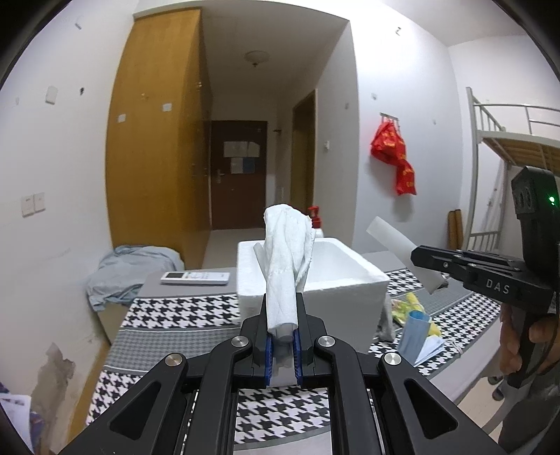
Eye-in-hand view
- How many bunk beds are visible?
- There is one bunk bed.
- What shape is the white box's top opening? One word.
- Rectangular
- Checking: how far is the spot at pixel (285, 259) from my camera right now?
- It's 4.6 inches away.
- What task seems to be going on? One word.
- Packing
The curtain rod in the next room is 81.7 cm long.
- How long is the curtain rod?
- 81.7 cm
- Which is the closer of the two, the remote at pixel (193, 278) or the spot at pixel (415, 332)?
- The spot at pixel (415, 332) is closest.
